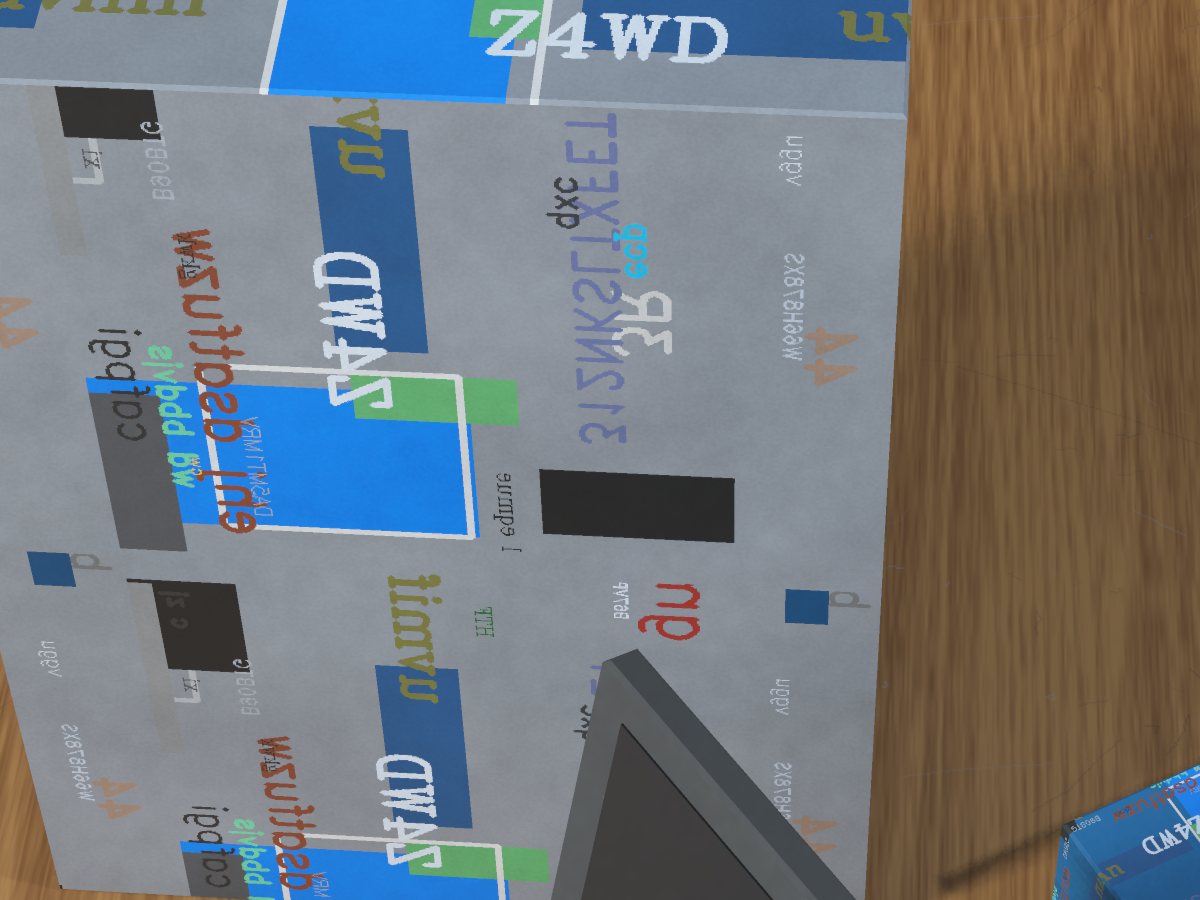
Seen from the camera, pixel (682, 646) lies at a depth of 75.6 cm.
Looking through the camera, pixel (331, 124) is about 64.7 cm away.
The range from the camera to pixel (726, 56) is 64.5 cm.
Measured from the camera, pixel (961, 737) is 87.4 cm away.
